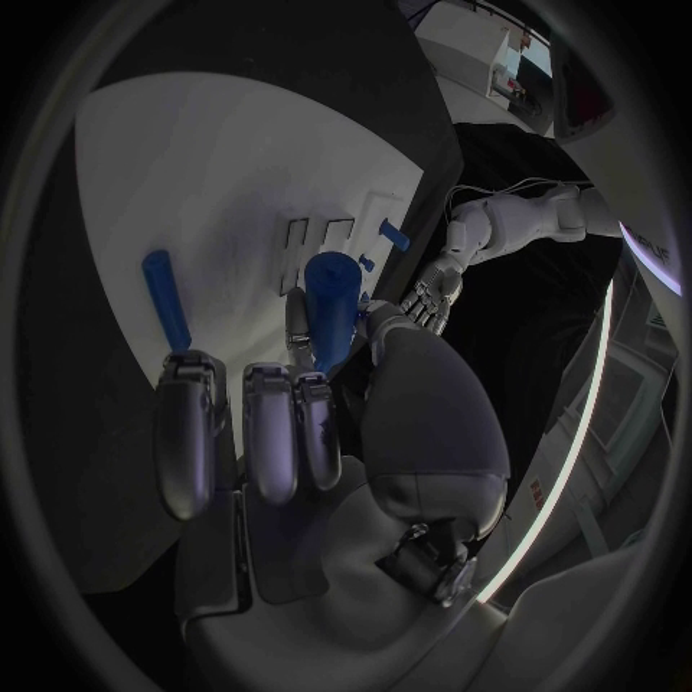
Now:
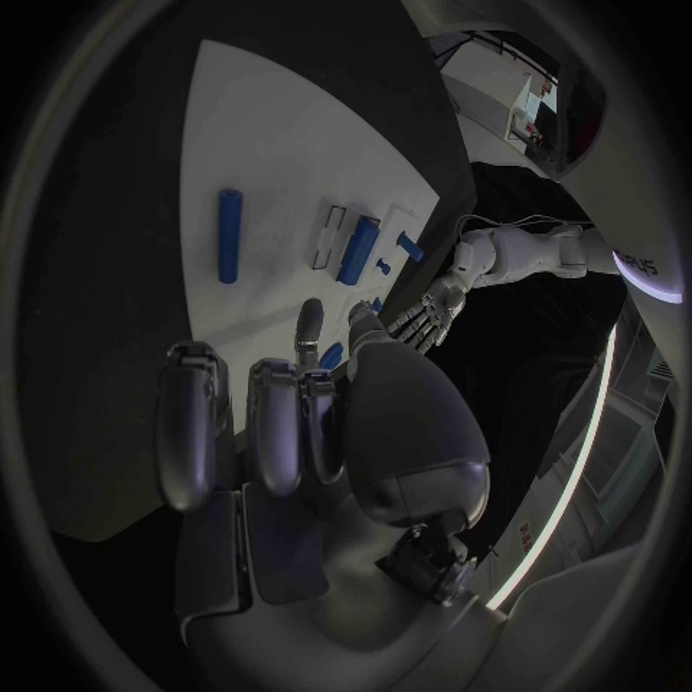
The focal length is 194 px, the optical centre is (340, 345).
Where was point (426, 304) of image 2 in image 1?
[420, 293]
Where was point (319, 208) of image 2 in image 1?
[274, 227]
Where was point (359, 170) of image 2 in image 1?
[320, 166]
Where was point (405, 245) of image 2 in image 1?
[389, 234]
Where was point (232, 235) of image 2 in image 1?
[169, 307]
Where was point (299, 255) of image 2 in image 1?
[261, 286]
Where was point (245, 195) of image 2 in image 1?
[174, 251]
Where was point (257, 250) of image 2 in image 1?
[208, 299]
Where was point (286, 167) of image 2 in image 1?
[219, 196]
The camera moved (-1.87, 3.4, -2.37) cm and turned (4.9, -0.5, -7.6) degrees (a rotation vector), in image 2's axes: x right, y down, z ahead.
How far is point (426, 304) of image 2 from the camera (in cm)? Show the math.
Same point in image 1: (420, 293)
Lens distortion: too large to triangulate
Depth ≈ 38.4 cm
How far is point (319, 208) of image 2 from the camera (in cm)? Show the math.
Same point in image 1: (274, 227)
Lens distortion: too large to triangulate
Depth ≈ 15.5 cm
